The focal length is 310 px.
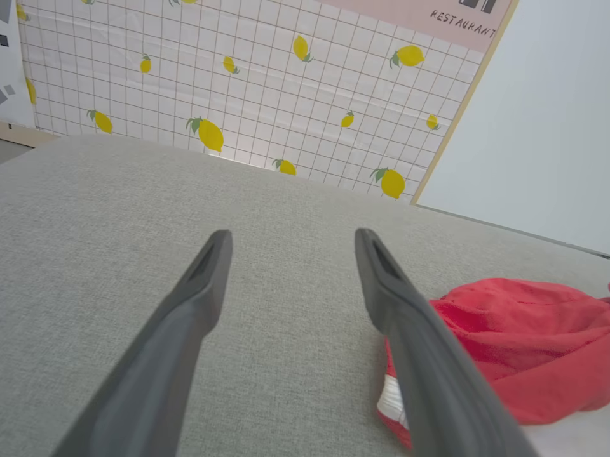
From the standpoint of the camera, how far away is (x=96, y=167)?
1.092ft

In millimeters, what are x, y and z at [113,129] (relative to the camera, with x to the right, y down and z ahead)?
(-591, -306, 892)

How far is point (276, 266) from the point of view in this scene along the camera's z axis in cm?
27.2

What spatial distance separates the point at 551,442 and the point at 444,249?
0.673ft

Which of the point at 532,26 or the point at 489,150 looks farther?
the point at 489,150

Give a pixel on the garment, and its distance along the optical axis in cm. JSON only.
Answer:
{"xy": [541, 343], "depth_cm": 20.5}

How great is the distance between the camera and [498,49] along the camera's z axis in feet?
3.010

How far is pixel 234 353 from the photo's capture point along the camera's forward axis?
0.200 meters

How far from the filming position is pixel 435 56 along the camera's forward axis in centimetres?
78.9

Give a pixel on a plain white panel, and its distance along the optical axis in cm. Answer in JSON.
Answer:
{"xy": [574, 115], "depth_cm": 102.9}

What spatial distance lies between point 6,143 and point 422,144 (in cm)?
132.6

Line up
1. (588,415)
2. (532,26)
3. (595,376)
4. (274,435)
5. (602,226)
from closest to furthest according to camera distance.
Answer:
1. (274,435)
2. (595,376)
3. (588,415)
4. (532,26)
5. (602,226)

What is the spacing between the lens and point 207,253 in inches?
3.65

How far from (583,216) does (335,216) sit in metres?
1.355

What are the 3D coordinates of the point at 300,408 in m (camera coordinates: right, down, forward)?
(-0.003, 0.108, 0.187)

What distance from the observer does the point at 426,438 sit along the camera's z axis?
0.196 ft

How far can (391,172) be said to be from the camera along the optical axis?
966mm

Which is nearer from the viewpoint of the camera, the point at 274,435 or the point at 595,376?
the point at 274,435

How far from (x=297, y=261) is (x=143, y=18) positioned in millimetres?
828
